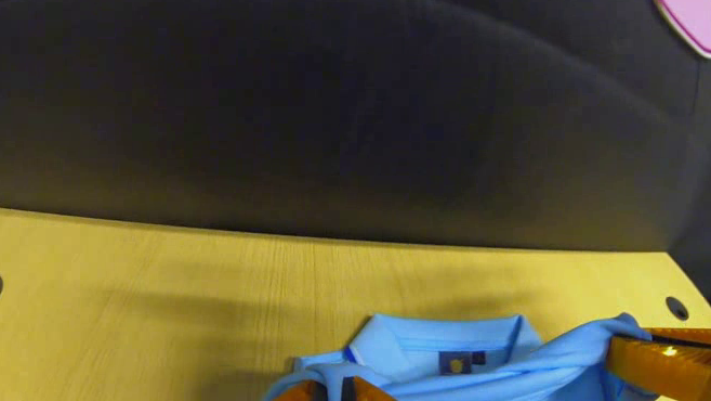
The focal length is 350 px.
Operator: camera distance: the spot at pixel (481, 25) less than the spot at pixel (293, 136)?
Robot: Yes
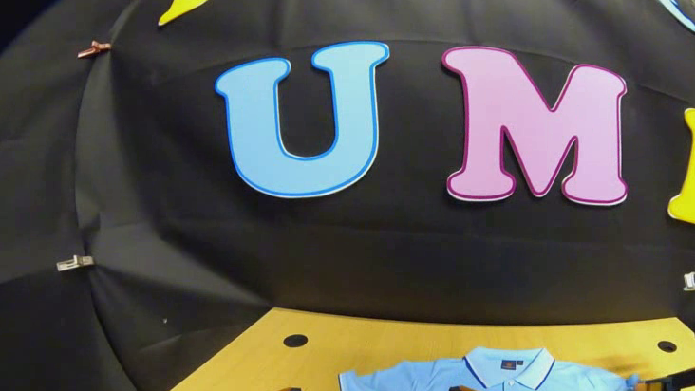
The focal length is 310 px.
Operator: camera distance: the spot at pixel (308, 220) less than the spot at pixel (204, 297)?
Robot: Yes
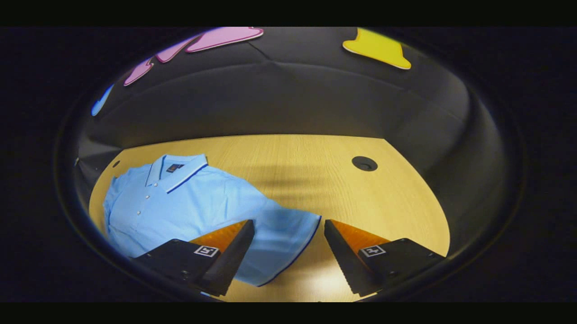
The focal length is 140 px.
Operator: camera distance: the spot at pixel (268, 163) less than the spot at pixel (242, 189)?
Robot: No
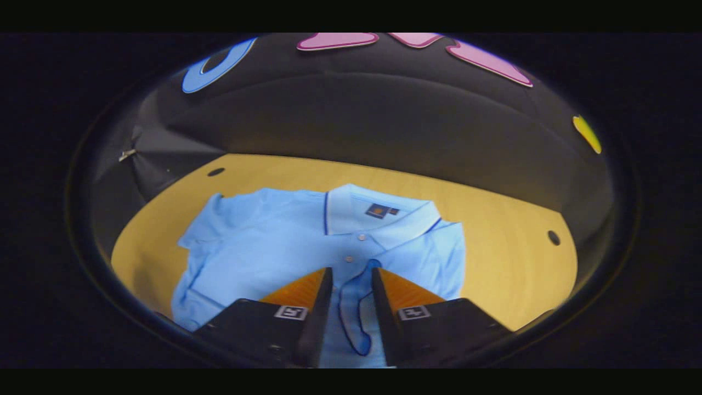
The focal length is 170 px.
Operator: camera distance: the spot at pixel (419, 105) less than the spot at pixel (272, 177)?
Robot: Yes
